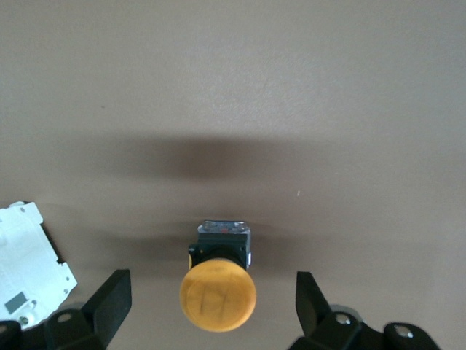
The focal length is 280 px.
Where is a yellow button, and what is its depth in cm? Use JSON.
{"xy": [217, 291], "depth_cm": 13.7}
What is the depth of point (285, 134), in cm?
20.1
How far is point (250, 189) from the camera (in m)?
0.208
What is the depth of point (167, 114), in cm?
19.8
